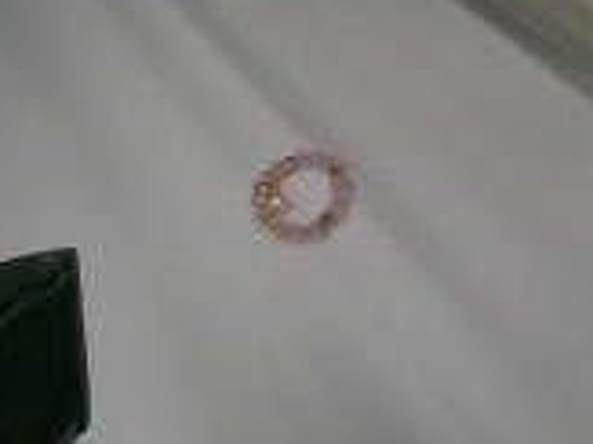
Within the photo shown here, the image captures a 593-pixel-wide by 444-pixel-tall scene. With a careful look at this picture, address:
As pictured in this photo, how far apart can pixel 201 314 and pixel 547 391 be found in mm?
84

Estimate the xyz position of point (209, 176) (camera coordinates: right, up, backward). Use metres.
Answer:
(-0.023, 0.013, -0.223)

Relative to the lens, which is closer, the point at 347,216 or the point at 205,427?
the point at 205,427

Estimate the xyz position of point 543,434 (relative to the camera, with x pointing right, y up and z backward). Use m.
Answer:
(0.051, -0.044, -0.160)

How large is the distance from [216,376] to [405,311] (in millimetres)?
46

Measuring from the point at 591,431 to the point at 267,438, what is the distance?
6.9cm

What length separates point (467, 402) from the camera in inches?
6.60

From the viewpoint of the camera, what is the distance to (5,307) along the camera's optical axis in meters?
0.072

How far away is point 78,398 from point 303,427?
0.324ft

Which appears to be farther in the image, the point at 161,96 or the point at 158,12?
the point at 158,12

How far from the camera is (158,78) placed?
252mm

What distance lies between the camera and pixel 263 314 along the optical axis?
7.59 inches

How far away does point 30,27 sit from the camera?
0.282 meters

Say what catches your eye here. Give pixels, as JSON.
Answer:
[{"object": "ring", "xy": [296, 194]}]

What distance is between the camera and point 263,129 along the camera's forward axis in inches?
9.00

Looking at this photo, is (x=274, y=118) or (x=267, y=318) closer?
(x=267, y=318)

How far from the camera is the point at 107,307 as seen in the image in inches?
8.06

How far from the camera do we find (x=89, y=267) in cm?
21.4
